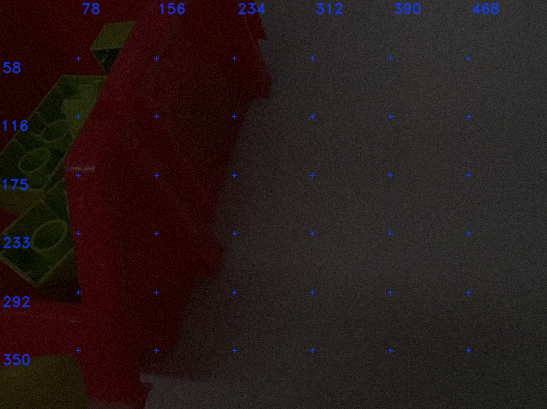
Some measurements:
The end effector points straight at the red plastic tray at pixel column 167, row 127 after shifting 5 cm to the left and 2 cm up.
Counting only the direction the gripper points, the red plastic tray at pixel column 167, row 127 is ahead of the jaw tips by 7 cm.
